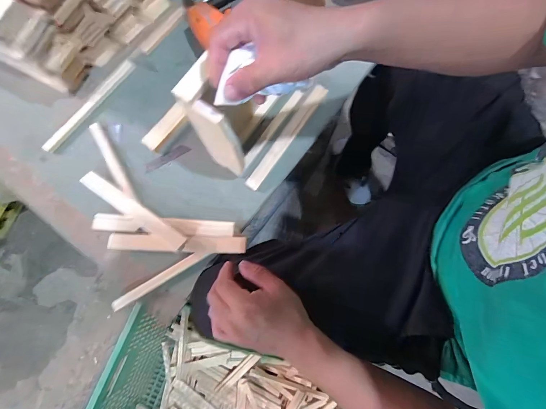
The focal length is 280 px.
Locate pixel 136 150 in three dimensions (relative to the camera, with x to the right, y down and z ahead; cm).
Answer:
(-24.8, -9.8, 51.8)

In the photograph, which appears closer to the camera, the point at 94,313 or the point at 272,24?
the point at 272,24

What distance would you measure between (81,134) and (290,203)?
0.608 meters

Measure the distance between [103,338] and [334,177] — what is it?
929 mm

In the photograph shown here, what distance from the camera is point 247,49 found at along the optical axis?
0.275 metres

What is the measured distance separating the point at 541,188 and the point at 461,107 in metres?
0.232

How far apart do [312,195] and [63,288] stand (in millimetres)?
870

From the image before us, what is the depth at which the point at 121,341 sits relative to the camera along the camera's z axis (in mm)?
636

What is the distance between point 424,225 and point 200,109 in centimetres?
35.3

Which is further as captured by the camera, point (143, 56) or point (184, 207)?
point (143, 56)

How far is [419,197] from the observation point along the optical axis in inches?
17.65

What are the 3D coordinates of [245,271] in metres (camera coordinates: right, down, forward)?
(-0.036, 0.086, 0.366)

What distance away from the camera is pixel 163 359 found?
849mm

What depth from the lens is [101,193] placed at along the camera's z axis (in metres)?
0.482

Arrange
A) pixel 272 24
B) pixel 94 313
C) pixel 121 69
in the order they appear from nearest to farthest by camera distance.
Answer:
pixel 272 24 < pixel 121 69 < pixel 94 313

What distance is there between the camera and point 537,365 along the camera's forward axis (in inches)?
8.12

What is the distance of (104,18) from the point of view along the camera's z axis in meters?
0.514

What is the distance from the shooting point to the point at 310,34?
0.813 ft

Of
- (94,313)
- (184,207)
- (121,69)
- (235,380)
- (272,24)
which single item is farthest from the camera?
(94,313)

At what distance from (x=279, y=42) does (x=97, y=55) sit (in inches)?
18.60

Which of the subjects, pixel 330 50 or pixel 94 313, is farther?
pixel 94 313

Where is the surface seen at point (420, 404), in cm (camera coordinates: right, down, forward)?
(17.1, 23.3, 33.1)

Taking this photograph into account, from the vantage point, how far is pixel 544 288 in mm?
213
